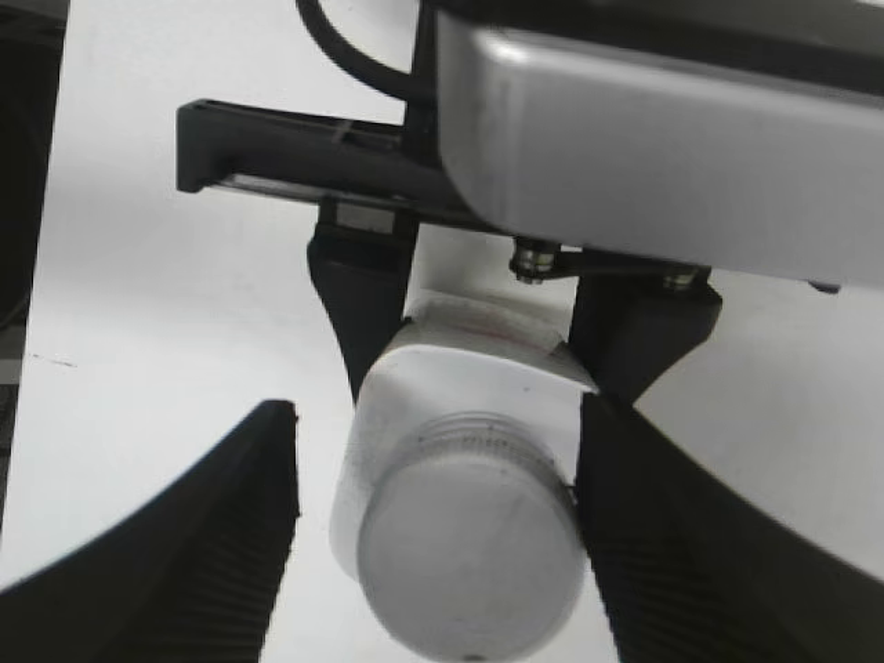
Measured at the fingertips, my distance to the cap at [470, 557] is 1.9 centimetres.
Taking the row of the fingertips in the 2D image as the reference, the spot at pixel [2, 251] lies above it.
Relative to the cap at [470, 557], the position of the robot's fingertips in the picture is higher.
